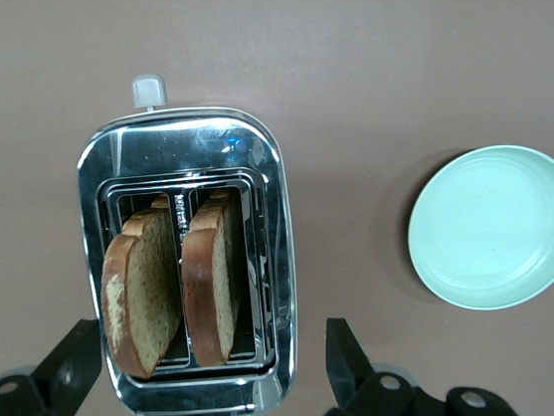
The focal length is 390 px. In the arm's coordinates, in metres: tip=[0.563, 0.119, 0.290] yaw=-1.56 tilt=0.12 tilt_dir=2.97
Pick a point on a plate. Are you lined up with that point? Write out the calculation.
Plate: at (481, 217)
Where the gripper would land: (227, 235)
Error right in the image ≈ 0.293 m
Error up in the image ≈ -0.046 m (as if seen from straight overhead; perspective puts the point's pixel above the landing spot)
Image right, in the arm's axes = (cos(yaw), sin(yaw)) = (cos(-1.56), sin(-1.56)) = (0.011, -1.000)
Image up, in the arm's axes = (-sin(yaw), cos(yaw)) = (1.000, 0.011)
Move = error right × image right + error up × image up = 0.293 × (0.011, -1.000) + (-0.046) × (1.000, 0.011) = (-0.043, -0.294) m
New position = tip + move = (0.563, 0.119) + (-0.043, -0.294) = (0.520, -0.175) m
Distance to move = √((-0.043)² + (-0.294)²) = 0.297 m
Lined up (within 0.02 m)? 0.297 ≥ 0.02, so no
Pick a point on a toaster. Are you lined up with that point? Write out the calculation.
Toaster: at (183, 152)
Where the gripper would land: (227, 235)
Error right in the image ≈ -0.029 m
Error up in the image ≈ 0.060 m
Image right, in the arm's axes = (cos(yaw), sin(yaw)) = (cos(-1.56), sin(-1.56)) = (0.011, -1.000)
Image up, in the arm's axes = (-sin(yaw), cos(yaw)) = (1.000, 0.011)
Move = error right × image right + error up × image up = -0.029 × (0.011, -1.000) + 0.060 × (1.000, 0.011) = (0.060, 0.030) m
New position = tip + move = (0.563, 0.119) + (0.060, 0.030) = (0.623, 0.149) m
Distance to move = √(0.060² + 0.030²) = 0.067 m
Lined up (within 0.02 m)? 0.067 ≥ 0.02, so no
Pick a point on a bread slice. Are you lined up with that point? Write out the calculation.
Bread slice: at (141, 306)
Where the gripper would land: (227, 235)
Error right in the image ≈ -0.057 m
Error up in the image ≈ -0.038 m
Image right, in the arm's axes = (cos(yaw), sin(yaw)) = (cos(-1.56), sin(-1.56)) = (0.011, -1.000)
Image up, in the arm's axes = (-sin(yaw), cos(yaw)) = (1.000, 0.011)
Move = error right × image right + error up × image up = -0.057 × (0.011, -1.000) + (-0.038) × (1.000, 0.011) = (-0.039, 0.057) m
New position = tip + move = (0.563, 0.119) + (-0.039, 0.057) = (0.524, 0.176) m
Distance to move = √((-0.039)² + 0.057²) = 0.069 m
Lined up (within 0.02 m)? 0.069 ≥ 0.02, so no
